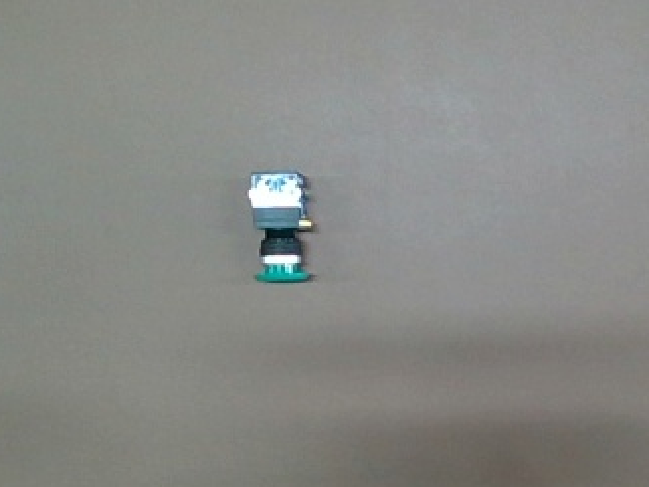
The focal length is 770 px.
Question: Distance of pixel (471, 321) relative to pixel (111, 270)? Use centimeters.
Answer: 27.5 centimetres

Question: Tell me the distance from the viewpoint to pixel (107, 375). Use centimeters.
Answer: 61.6 centimetres

Question: How far from the camera would you say pixel (374, 246) is? Use centimeters.
Answer: 57.5 centimetres

